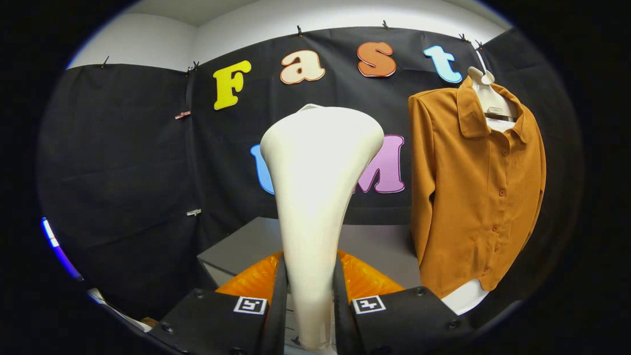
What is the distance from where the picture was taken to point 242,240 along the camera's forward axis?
460mm

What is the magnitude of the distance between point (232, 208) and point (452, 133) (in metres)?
1.09

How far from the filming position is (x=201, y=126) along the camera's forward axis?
3.091ft

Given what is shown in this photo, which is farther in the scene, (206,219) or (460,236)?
(206,219)

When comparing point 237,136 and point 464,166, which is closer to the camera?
point 464,166

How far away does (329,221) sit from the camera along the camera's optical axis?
115 millimetres

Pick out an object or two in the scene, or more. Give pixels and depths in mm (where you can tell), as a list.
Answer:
- shirt [476, 190]
- white torso form [487, 95]
- garment steamer [315, 190]: 117 mm
- square printed marker [250, 305]: 61 mm

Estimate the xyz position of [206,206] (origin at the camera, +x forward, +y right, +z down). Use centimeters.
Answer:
(106.7, -70.6, 22.0)

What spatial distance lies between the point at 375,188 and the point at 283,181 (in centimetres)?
74.9

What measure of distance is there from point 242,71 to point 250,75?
73 mm

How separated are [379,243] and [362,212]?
44.8 cm

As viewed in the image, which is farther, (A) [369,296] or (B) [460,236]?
(B) [460,236]

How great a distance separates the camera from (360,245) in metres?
0.41

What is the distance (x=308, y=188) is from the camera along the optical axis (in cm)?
11.7

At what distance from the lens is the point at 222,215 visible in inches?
41.47

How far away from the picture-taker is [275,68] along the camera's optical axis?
0.78 m

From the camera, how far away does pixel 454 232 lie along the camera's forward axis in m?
0.28

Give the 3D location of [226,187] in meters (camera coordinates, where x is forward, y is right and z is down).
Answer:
(0.995, -0.512, 0.068)
